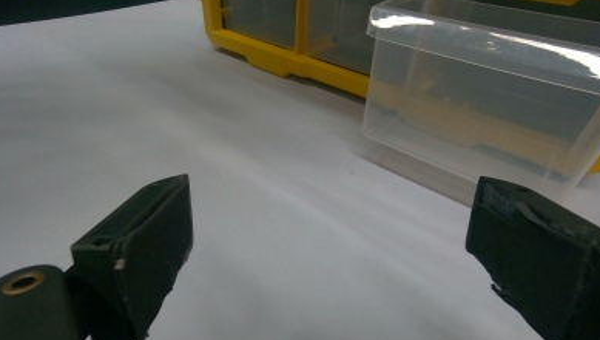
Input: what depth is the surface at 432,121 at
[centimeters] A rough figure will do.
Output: 19 cm
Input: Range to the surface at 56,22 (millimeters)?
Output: 478 mm
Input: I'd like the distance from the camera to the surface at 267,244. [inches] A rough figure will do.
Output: 7 in
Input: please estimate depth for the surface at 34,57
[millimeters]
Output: 367 mm
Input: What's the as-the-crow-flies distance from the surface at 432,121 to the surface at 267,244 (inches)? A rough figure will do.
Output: 4 in
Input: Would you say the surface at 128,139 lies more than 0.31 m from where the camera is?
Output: nope
